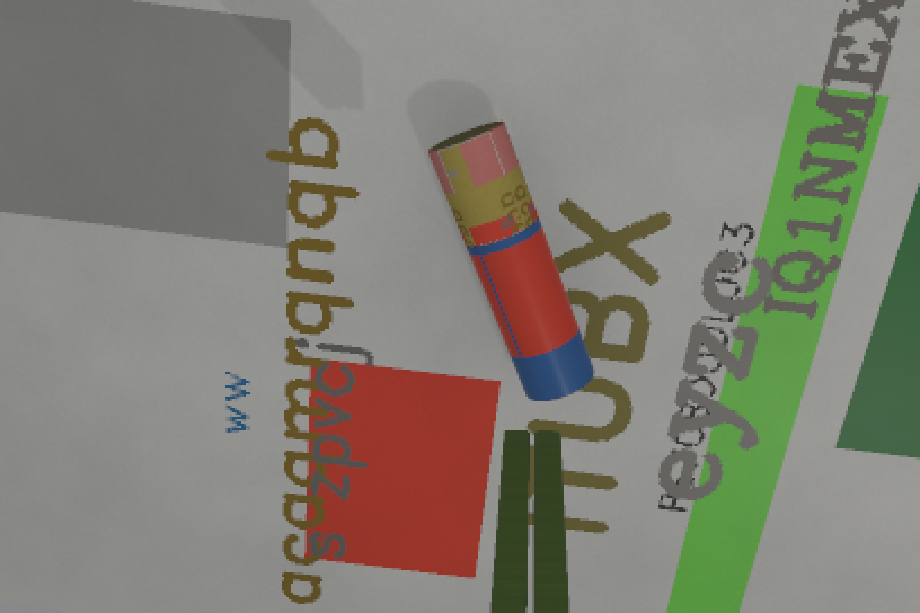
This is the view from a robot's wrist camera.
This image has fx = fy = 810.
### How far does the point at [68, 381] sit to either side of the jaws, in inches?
That's 4.9 in to the left.

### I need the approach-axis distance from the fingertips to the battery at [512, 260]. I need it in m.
Still 0.066 m.

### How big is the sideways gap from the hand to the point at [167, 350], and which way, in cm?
It comes to 9.7 cm to the left.

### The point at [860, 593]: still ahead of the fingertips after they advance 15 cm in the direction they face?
no

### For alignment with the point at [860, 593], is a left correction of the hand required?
no

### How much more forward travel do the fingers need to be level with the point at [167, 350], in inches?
It's 3.3 in.

